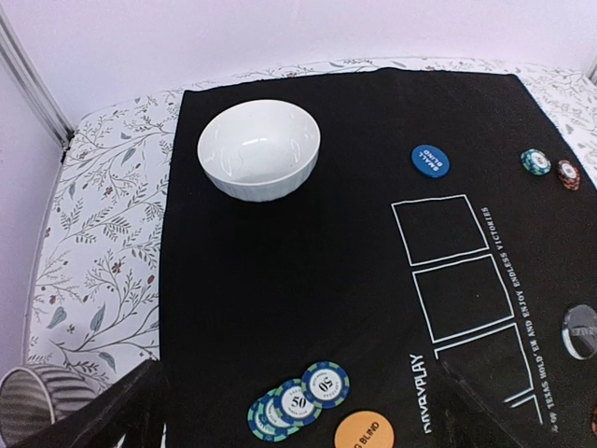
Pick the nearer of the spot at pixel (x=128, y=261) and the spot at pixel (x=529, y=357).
The spot at pixel (x=529, y=357) is closer.

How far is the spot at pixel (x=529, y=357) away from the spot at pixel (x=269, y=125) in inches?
Around 14.2 inches.

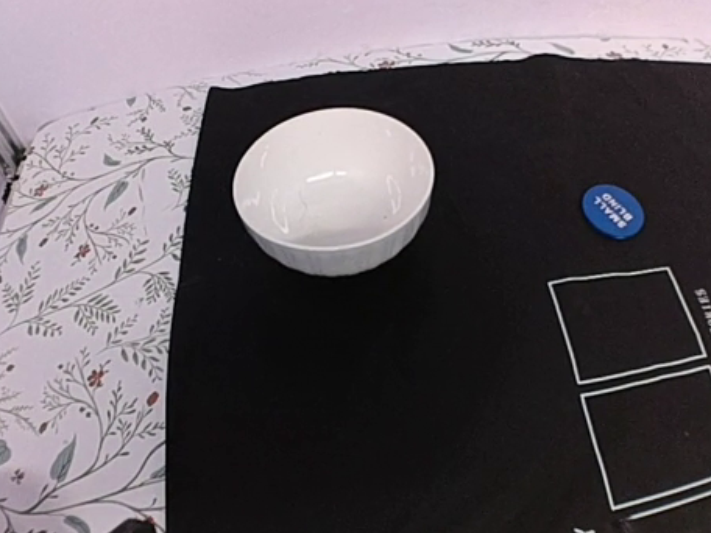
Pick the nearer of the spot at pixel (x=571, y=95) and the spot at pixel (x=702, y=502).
The spot at pixel (x=702, y=502) is closer.

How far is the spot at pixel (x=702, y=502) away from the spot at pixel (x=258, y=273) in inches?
Around 12.3 inches.

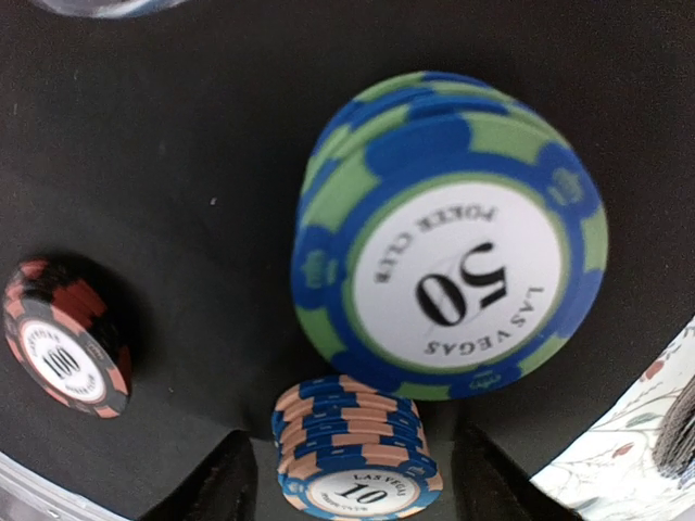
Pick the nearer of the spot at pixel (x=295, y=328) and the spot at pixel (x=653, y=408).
The spot at pixel (x=295, y=328) is closer.

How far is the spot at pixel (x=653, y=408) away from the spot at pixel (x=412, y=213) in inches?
Around 5.5 inches.

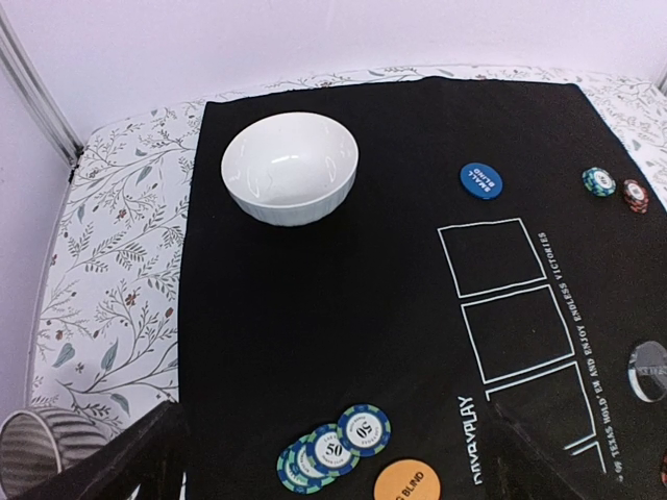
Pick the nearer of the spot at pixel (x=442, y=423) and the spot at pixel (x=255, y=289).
The spot at pixel (x=442, y=423) is closer.

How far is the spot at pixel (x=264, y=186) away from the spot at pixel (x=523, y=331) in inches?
Around 10.7 inches.

